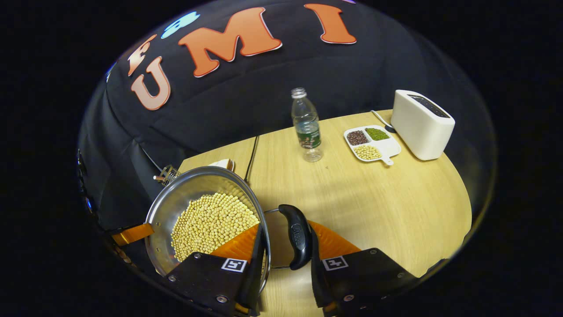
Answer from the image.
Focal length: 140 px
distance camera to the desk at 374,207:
24.2 centimeters.
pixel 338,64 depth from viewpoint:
38.0 centimeters.
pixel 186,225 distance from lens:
19.5 centimeters.
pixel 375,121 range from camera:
43.3 centimeters.
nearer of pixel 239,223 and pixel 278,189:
Pixel 239,223.
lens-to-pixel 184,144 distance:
64.1 centimeters.
